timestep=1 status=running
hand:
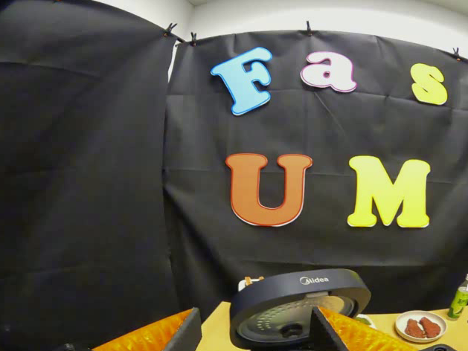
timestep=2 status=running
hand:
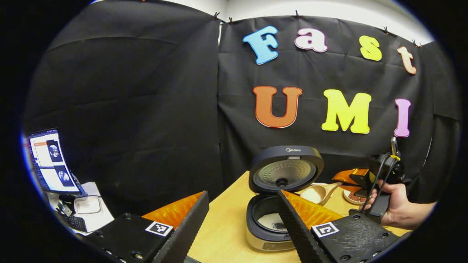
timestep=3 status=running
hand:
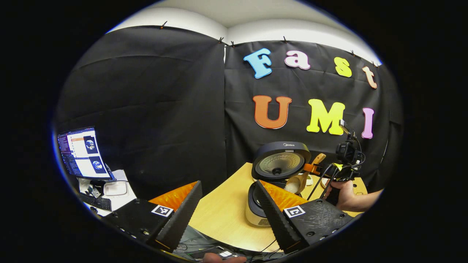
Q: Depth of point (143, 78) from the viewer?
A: Around 472 mm.
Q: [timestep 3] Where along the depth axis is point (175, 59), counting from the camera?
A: The depth is 583 mm.
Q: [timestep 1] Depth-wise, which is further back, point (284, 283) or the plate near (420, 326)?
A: The plate near (420, 326) is deeper.
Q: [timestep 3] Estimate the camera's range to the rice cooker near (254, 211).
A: Estimated at 326 mm.
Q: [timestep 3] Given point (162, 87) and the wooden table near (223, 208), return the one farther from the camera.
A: Point (162, 87), it's more distant.
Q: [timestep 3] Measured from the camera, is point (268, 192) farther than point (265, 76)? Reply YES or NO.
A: NO
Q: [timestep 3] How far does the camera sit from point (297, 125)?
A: 822 mm from the camera.
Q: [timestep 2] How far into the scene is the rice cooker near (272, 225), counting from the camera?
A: I'd estimate 407 mm.
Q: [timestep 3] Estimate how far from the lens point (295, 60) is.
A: Looks like 698 mm.
